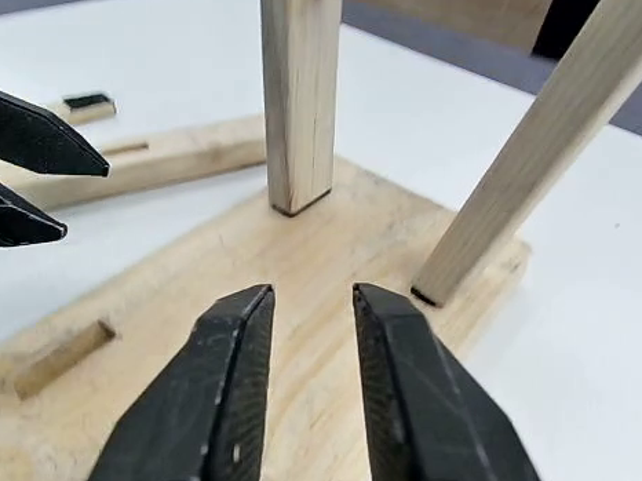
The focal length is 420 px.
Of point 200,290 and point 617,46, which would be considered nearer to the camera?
point 617,46

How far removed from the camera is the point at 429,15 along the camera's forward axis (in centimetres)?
15.8

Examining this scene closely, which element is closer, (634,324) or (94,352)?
(94,352)

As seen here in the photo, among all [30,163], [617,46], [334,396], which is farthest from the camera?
[30,163]

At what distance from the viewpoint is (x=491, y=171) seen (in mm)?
149

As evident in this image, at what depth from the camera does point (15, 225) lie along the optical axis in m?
0.149

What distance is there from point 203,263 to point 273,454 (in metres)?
0.094

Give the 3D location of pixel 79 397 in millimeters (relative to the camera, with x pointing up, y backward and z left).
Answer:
(-56, -145, 86)

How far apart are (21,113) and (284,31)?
0.120 meters

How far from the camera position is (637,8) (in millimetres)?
108

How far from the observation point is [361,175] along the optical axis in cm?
25.3

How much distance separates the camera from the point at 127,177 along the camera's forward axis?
0.270 metres

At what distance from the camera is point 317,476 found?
127 mm

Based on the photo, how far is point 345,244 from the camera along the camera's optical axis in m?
0.208

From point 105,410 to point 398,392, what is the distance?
0.411 ft

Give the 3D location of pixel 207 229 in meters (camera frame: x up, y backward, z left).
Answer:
(0.005, -0.212, 0.058)

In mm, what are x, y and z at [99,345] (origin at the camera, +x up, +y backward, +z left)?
(-43, -168, 90)

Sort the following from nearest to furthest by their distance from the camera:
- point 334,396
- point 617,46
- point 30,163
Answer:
point 617,46 → point 334,396 → point 30,163

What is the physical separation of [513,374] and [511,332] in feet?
0.078

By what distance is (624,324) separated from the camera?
21.2 centimetres

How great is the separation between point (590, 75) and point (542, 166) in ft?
0.092

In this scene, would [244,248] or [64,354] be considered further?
[244,248]
